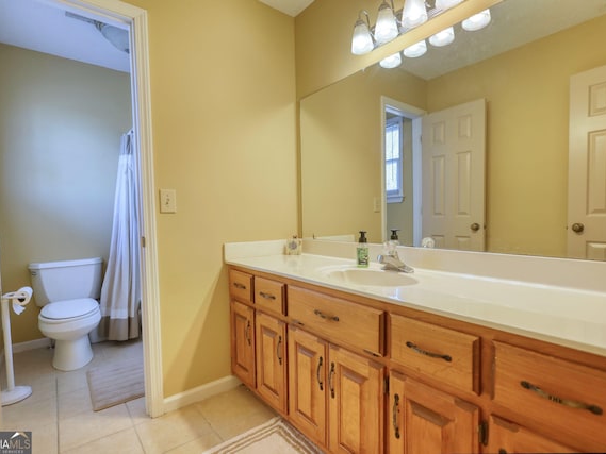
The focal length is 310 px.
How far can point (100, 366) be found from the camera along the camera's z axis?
2213mm

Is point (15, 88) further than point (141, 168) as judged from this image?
Yes

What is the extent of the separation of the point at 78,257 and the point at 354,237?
236 centimetres

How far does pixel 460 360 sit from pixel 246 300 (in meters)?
1.16

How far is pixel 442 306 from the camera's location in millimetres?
842

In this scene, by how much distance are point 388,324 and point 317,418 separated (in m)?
0.58

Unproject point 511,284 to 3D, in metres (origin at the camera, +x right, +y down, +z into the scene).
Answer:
(0.76, 0.21, 1.13)

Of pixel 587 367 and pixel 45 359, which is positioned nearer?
pixel 587 367

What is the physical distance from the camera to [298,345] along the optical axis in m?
1.35

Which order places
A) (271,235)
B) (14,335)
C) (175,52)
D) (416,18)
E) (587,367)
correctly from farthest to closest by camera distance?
(14,335) > (271,235) > (175,52) > (416,18) > (587,367)

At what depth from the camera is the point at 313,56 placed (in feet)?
6.56

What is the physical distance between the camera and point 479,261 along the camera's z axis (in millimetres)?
1263

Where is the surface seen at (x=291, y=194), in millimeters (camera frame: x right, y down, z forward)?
(-80, -227, 2133)

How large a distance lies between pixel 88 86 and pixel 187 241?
2.01 m

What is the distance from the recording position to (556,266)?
1077 mm

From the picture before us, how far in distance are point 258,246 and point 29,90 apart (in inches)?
88.6

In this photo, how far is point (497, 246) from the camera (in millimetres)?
1242

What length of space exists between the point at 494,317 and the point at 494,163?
2.53 feet

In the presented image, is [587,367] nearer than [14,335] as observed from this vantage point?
Yes

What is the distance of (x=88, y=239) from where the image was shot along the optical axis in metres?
2.69

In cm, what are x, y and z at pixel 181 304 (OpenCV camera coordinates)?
(-67, 43, 172)

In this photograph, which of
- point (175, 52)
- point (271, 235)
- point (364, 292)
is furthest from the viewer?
point (271, 235)

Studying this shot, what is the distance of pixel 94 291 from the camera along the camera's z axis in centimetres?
261
